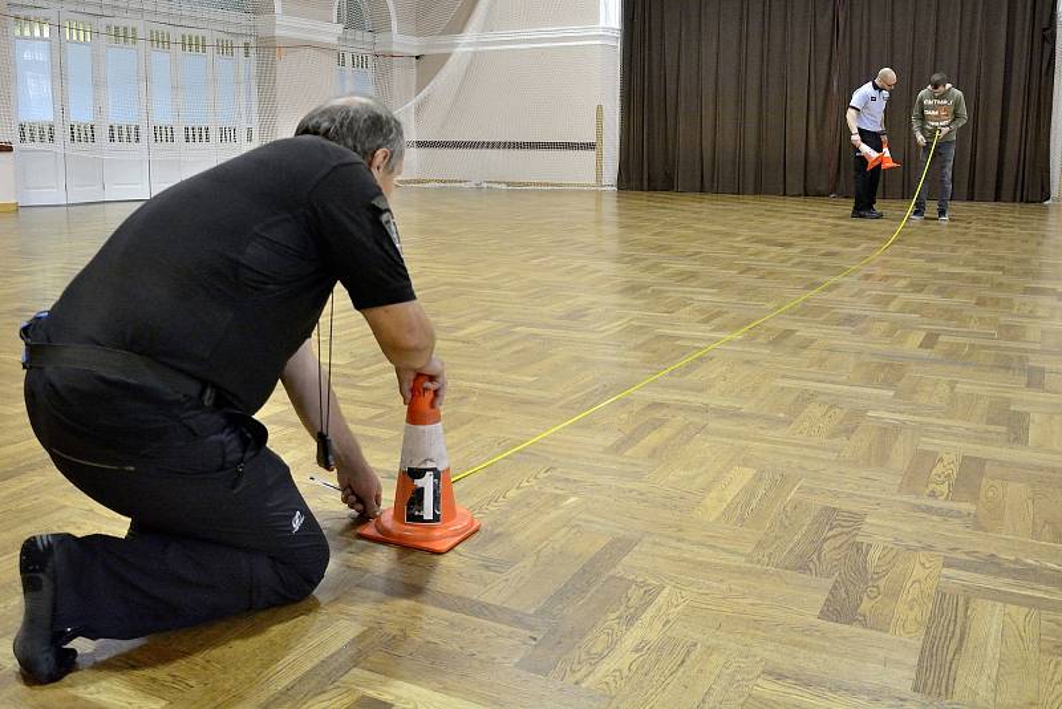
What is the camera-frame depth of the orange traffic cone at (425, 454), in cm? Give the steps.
Edge pixels: (428, 377), (368, 539)
Actual size parallel to the image plane ≈ 37.0 cm
Size in the image = √((428 − 368)² + (539 − 377)²) = 173 px
Focal length ≈ 1050 px
Depth = focal length × actual size / size in the image = 1050 × 37.0 / 173 = 224.6 cm
